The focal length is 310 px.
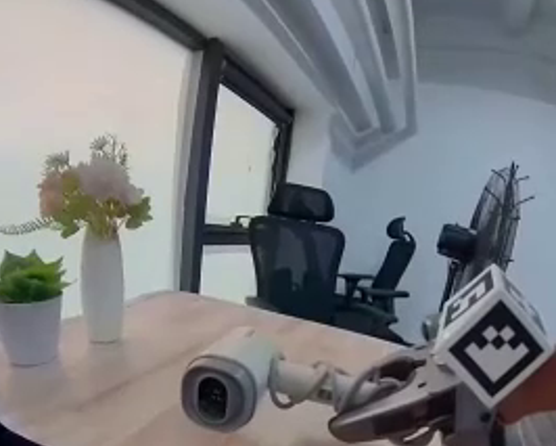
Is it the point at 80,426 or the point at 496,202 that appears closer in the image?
the point at 80,426

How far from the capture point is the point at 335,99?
7.707ft

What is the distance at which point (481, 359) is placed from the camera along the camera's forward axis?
18.9 cm

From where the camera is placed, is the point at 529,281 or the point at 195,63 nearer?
the point at 195,63

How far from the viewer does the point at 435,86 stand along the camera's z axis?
9.607ft

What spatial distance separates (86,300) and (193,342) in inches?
7.92

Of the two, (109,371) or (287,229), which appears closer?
(109,371)

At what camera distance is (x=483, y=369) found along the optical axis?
187 mm

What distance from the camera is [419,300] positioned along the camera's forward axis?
2.69m

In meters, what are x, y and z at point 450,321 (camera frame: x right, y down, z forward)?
(0.136, 0.068, 0.224)

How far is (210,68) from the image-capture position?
148.3 centimetres

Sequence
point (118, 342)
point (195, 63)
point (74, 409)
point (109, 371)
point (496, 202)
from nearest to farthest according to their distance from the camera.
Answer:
point (74, 409) < point (109, 371) < point (118, 342) < point (195, 63) < point (496, 202)

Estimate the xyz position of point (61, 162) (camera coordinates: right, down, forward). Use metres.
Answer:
(-0.329, -0.115, 0.454)

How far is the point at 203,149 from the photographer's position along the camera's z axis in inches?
58.27

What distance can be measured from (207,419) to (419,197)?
294.9cm

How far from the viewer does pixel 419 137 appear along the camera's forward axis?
2.92 meters

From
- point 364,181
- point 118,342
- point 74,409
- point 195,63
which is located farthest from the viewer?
point 364,181

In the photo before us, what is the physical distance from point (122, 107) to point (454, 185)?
2.63 metres

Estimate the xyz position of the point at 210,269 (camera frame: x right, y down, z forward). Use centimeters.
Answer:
(-36.8, 23.8, 169.3)

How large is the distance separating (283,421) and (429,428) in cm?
17.1

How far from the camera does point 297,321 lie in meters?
0.77

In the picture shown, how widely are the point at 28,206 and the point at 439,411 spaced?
1.11 m

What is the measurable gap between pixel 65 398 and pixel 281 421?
0.876 feet
